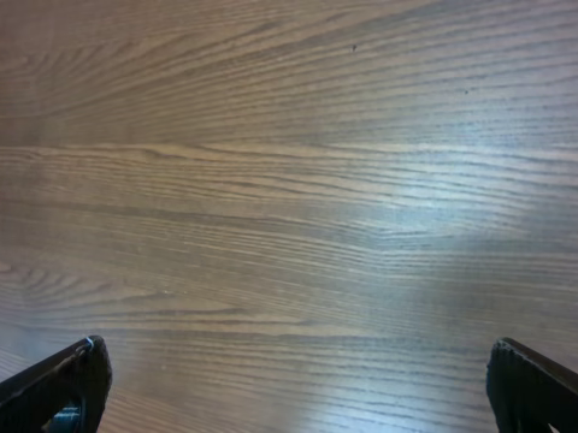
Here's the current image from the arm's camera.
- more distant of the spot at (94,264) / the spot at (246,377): the spot at (94,264)
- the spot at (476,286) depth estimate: 30.7 cm
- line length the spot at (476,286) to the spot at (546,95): 15.5 cm
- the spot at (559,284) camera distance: 28.4 cm
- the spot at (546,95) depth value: 28.8 cm
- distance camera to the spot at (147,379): 44.4 cm
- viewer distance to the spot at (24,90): 53.2 cm
